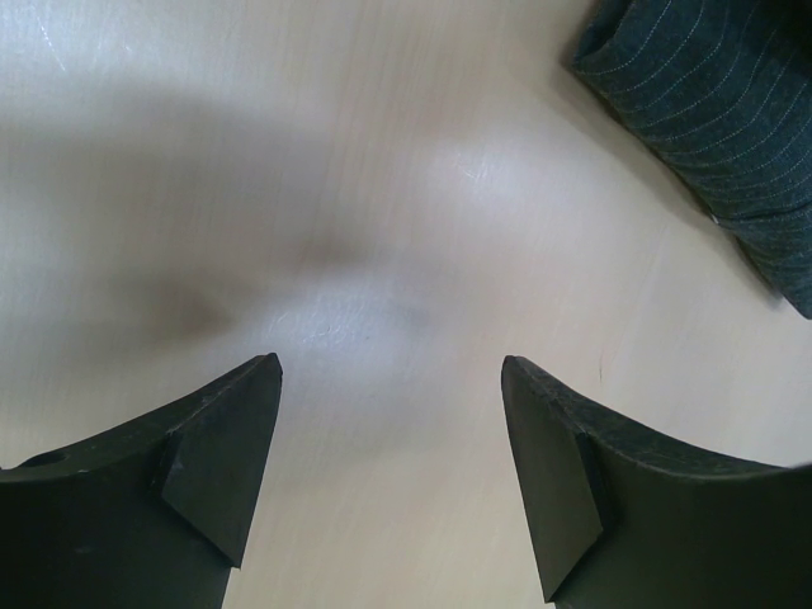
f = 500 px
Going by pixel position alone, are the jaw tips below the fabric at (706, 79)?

yes

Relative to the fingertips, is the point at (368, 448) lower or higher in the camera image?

lower

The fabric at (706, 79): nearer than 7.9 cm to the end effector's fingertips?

no

